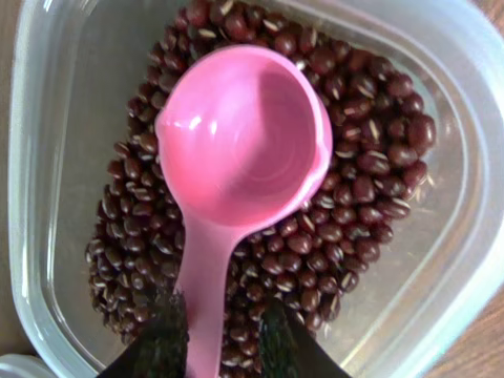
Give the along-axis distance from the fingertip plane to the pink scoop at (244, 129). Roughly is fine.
1 inch.
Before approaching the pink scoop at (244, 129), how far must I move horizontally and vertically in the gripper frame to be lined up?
You'd move 0.5 centimetres right and 4.5 centimetres up.
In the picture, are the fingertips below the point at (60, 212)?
Yes.
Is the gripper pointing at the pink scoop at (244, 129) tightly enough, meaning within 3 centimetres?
No.
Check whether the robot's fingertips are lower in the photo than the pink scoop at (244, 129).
Yes.
